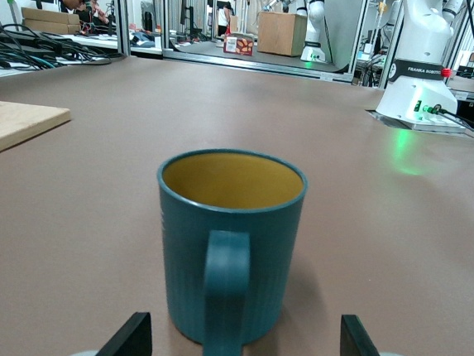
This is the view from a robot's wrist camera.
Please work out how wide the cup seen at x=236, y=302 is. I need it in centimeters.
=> Approximately 6.7 centimeters.
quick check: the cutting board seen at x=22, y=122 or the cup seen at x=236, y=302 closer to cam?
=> The cup.
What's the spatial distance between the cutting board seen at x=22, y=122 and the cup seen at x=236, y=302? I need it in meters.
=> Approximately 0.461 meters.
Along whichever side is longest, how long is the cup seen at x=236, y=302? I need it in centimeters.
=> Approximately 11.3 centimeters.
